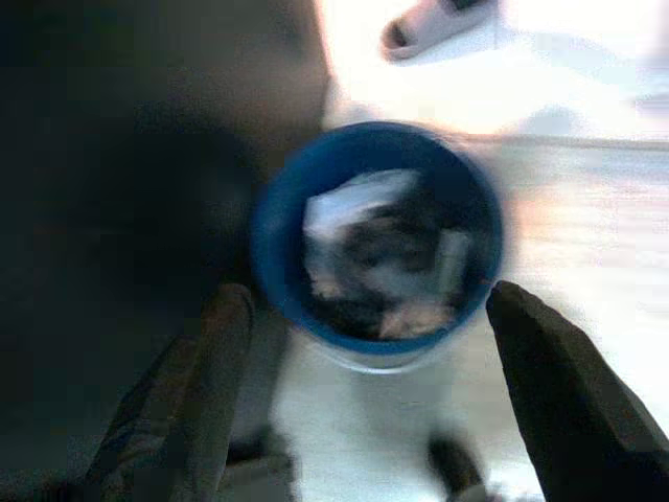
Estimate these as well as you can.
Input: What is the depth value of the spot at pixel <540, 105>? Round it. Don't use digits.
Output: thirty-three inches
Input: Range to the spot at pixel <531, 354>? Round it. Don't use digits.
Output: three inches
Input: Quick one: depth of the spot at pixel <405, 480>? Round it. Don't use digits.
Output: twenty-four inches
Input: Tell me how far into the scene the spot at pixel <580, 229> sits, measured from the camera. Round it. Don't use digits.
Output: twenty-eight inches
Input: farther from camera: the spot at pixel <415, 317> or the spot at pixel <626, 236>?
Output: the spot at pixel <626, 236>
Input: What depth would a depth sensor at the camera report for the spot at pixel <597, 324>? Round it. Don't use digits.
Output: twenty-six inches
